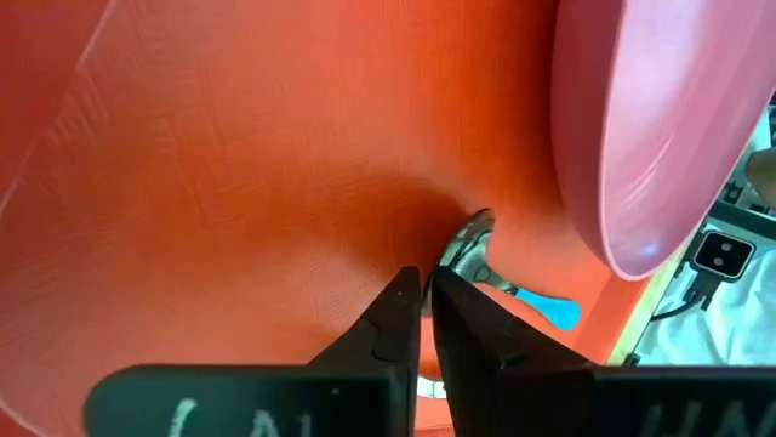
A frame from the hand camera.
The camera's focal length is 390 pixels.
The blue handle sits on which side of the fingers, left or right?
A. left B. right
B.
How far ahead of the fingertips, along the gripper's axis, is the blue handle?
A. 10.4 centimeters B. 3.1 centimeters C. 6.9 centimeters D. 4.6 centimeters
A.
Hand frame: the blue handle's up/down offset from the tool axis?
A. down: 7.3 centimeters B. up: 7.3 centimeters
A.
